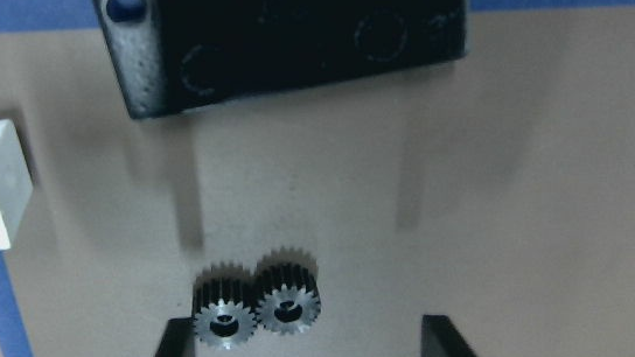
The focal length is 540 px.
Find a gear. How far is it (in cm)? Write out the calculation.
Position in the image: (288, 302)
Opposite edges: (288, 264), (288, 333)
Span in the image = 333 - 264 = 69 px
True span ≈ 2.2 cm
Depth = focal length × true span / span in the image = 540 × 2.2 / 69 = 17.2 cm
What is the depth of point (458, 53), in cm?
13.9
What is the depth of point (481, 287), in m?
0.189
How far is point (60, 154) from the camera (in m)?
0.153
